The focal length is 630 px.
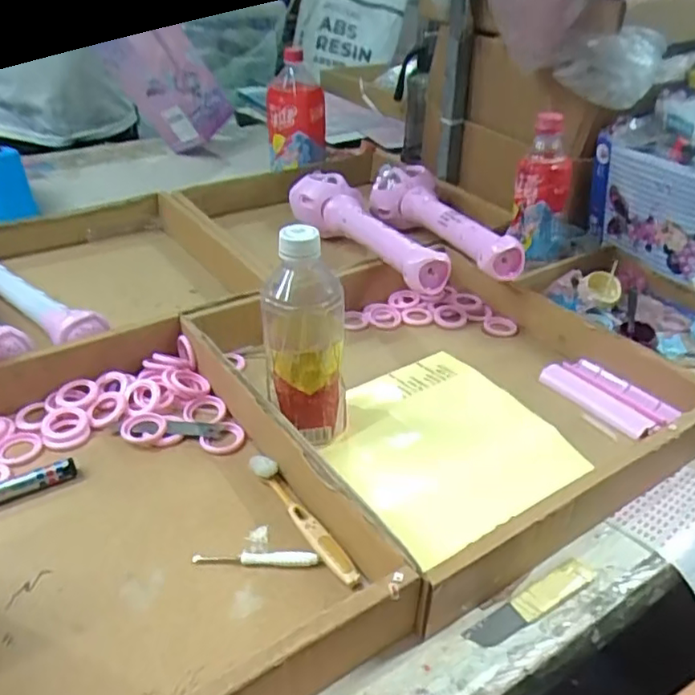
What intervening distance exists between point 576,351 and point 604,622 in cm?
30.5

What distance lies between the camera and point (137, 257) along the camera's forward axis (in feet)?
2.703

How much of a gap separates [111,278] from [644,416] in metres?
0.602

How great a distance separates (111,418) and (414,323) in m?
0.340

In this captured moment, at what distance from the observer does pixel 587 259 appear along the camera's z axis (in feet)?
2.555

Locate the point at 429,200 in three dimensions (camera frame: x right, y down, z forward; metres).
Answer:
(0.112, -0.200, 0.850)

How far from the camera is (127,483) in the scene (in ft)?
1.629

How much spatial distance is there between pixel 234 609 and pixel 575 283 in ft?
1.779

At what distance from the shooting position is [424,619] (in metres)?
0.390

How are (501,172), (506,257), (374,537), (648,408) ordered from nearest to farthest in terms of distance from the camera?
(374,537)
(648,408)
(506,257)
(501,172)

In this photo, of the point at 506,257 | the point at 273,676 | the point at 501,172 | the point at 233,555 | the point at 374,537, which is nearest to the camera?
the point at 273,676

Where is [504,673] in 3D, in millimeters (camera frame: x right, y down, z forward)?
(95, 197, 379)

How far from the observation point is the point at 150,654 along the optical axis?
375 millimetres

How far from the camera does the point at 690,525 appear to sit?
1.568 feet

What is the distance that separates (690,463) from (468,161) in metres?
0.590

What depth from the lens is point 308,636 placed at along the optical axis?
1.096 feet

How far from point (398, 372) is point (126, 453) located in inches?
10.18

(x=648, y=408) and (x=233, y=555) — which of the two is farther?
(x=648, y=408)

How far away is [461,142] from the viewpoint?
0.951 m

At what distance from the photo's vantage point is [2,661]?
0.371 metres

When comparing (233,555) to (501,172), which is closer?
(233,555)

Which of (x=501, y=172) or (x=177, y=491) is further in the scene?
(x=501, y=172)

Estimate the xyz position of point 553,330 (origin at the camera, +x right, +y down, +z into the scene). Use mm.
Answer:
(220, -18, 671)
